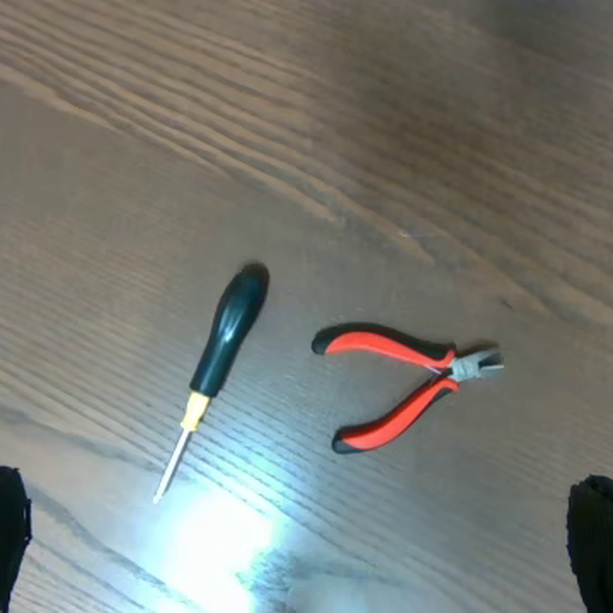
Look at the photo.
Q: How far must the arm move sideways so the gripper is aligned with the small black-handled screwdriver near (x=246, y=292)? (in meters)
A: 0.032 metres left.
Q: Along the line the hand is pointing, how far ahead of the fingertips does the small black-handled screwdriver near (x=246, y=292) lie? (in meters)
A: 0.228 metres.
